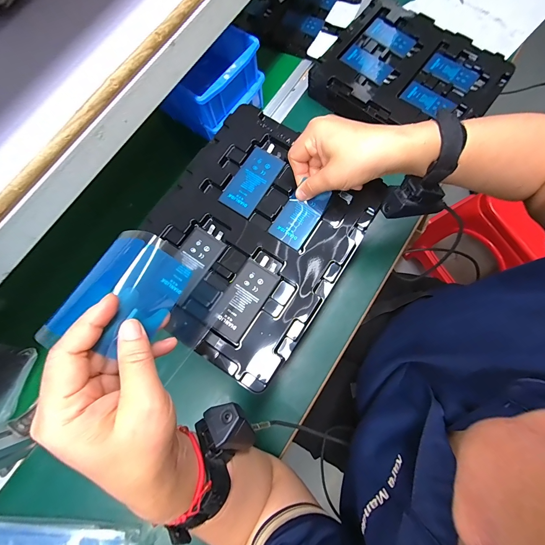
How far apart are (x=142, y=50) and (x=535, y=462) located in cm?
38.5

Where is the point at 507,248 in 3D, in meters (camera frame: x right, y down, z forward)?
(0.632, -0.067, 0.719)

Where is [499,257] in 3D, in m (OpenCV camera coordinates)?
(0.633, -0.043, 0.746)

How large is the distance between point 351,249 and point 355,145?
0.11 m

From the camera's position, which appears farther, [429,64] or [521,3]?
[521,3]

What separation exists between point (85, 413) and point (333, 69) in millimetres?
559

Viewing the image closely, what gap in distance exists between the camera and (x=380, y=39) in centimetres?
47.1

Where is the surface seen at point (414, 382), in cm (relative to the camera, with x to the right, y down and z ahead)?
(13.6, 10.4, 26.4)

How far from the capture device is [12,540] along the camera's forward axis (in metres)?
0.39

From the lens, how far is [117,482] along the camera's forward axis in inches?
7.12

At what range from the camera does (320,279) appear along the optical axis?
1.025 feet

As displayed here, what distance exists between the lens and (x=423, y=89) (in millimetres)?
450

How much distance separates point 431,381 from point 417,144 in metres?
0.21

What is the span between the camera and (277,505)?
12.03 inches

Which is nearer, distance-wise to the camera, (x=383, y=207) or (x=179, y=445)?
(x=179, y=445)

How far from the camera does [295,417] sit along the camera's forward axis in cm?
40.3

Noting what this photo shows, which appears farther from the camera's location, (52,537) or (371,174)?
(52,537)

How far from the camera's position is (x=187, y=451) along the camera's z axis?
234 mm

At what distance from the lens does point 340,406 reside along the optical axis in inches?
20.01

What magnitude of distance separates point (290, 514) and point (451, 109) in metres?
0.60

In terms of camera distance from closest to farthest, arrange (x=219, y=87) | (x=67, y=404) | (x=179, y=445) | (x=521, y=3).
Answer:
(x=67, y=404) < (x=179, y=445) < (x=219, y=87) < (x=521, y=3)

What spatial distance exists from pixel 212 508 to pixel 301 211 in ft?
0.97

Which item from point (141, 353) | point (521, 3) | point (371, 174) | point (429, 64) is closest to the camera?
point (141, 353)
